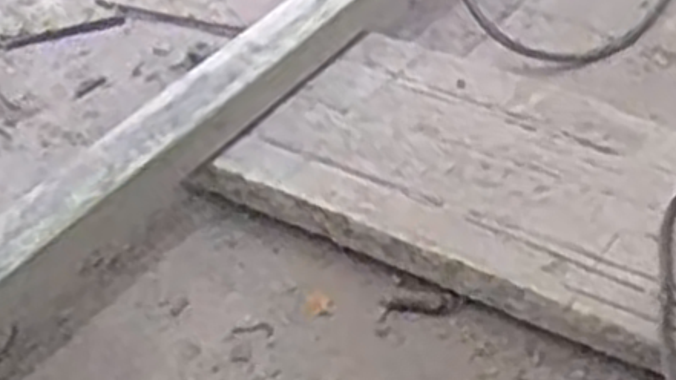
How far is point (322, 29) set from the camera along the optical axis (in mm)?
681

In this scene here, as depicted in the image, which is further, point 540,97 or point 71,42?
point 71,42

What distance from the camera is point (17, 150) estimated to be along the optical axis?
0.735 m

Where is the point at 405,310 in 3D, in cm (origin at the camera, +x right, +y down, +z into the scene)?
(3.5, 6.2, 57.6)

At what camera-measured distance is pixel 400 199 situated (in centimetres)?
59.5

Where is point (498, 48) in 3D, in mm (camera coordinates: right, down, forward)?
(104, -92, 726)

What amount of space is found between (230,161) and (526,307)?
19.5 centimetres

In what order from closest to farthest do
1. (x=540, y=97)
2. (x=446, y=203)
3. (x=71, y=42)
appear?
(x=446, y=203) → (x=540, y=97) → (x=71, y=42)

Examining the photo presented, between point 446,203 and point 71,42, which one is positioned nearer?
point 446,203

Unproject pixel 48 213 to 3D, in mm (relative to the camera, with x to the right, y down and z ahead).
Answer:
(-141, 13, 584)

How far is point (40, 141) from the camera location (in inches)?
29.00

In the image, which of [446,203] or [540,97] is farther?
[540,97]

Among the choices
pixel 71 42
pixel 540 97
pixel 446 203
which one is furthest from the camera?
pixel 71 42

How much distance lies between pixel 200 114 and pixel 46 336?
0.141 meters

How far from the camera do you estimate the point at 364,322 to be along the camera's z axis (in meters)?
0.575

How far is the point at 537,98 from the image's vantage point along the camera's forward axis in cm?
64.8

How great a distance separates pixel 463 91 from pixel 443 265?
0.139 metres

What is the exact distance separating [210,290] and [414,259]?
0.371 ft

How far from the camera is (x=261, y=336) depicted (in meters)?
0.580

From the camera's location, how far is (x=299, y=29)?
2.217ft

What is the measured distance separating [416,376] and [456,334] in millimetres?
32

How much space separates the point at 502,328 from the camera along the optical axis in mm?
557
